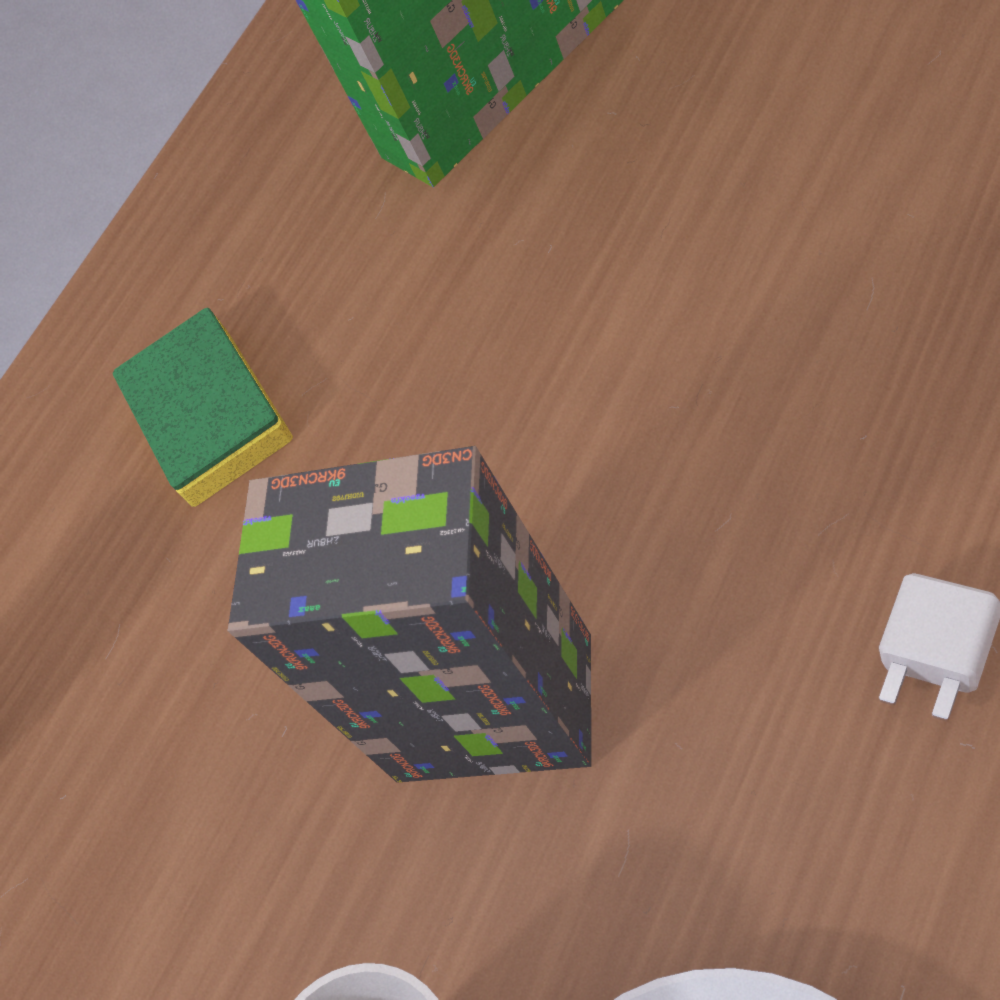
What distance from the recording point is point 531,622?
54.9 centimetres

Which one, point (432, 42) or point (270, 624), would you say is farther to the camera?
point (432, 42)

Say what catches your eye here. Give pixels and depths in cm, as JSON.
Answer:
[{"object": "sponge", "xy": [201, 407], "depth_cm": 76.3}, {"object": "plug", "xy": [938, 638], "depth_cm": 56.6}]

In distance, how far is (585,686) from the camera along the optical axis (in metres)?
0.620

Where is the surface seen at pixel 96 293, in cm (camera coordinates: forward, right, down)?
(87.9, -25.8, -13.2)

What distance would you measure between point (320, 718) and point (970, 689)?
0.300m

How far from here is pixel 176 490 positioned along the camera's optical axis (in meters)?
0.749

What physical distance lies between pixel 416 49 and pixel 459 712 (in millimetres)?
396

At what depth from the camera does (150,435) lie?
2.510 feet

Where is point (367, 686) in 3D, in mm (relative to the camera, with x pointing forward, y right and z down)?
(541, -52, 73)

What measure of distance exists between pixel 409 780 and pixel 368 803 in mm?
23

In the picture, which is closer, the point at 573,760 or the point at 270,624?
the point at 270,624

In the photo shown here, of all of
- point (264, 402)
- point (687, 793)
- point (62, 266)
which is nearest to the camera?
point (687, 793)

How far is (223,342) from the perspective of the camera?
784mm

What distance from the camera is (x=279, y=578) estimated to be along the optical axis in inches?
19.88

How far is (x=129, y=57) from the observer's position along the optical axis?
7.530ft

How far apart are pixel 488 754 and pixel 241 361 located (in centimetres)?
29.1

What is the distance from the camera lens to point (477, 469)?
1.662ft
